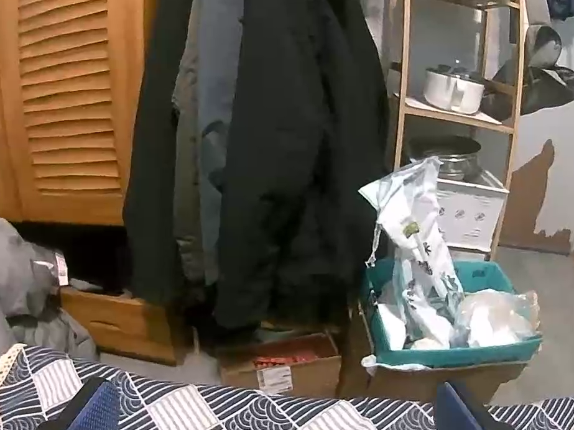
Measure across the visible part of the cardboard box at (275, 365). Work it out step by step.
Actual size ≈ 28.7 cm
Endpoints: (219, 365), (340, 365)
Size in the image = 340 - 219 = 121 px
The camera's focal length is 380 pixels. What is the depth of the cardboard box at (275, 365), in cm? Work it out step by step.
Depth = focal length × actual size / size in the image = 380 × 28.7 / 121 = 90.1 cm
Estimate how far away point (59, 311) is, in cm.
90.9
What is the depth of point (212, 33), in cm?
52.8
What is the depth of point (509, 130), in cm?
71.4
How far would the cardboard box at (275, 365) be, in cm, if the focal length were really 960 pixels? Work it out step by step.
Depth = focal length × actual size / size in the image = 960 × 28.7 / 121 = 227.7 cm
